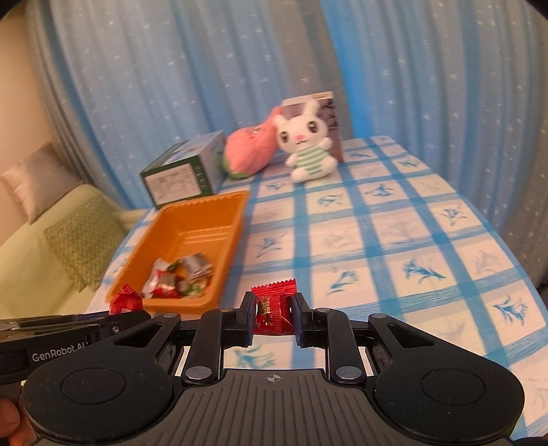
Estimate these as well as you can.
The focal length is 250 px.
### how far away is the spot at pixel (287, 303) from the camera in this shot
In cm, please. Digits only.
14.2

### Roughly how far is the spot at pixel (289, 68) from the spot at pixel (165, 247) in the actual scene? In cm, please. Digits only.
63.7

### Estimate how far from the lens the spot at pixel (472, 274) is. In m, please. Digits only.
0.287

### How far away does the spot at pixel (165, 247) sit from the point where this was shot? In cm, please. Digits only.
51.3

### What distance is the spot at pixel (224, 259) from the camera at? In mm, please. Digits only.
360

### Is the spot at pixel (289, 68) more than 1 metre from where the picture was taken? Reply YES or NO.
NO

